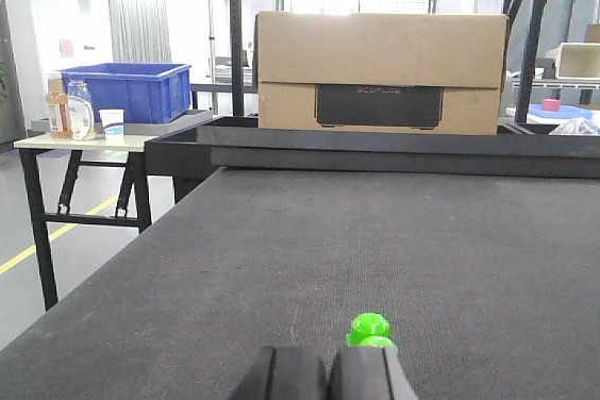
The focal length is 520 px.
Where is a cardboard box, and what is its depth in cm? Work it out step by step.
Pixel: (378, 69)
Endpoints: (258, 71), (505, 75)
Size in the image = sqrt((505 - 258)**2 + (75 - 71)**2) = 247 px
Actual size ~ 46.5 cm
Depth = focal length * actual size / size in the image = 520 * 46.5 / 247 = 97.9 cm
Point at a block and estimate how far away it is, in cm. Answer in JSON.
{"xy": [369, 328], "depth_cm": 34.1}
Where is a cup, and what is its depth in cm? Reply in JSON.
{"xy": [113, 123], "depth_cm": 152.0}
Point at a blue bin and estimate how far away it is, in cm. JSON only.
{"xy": [129, 90], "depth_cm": 159.1}
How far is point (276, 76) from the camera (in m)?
0.995
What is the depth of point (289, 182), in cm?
95.6
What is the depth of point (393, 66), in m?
0.976
